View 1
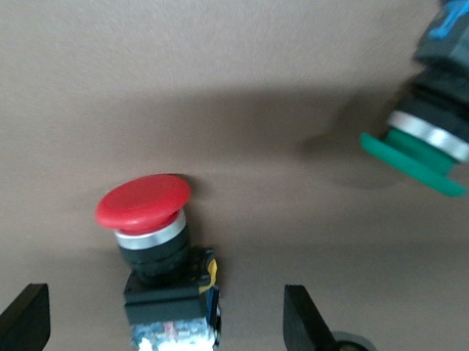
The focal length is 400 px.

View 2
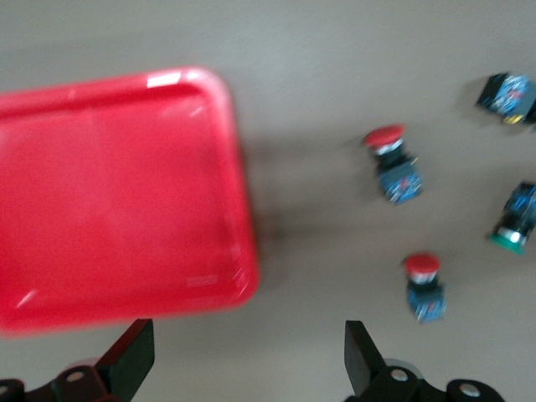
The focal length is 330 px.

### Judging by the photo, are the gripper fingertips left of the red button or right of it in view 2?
left

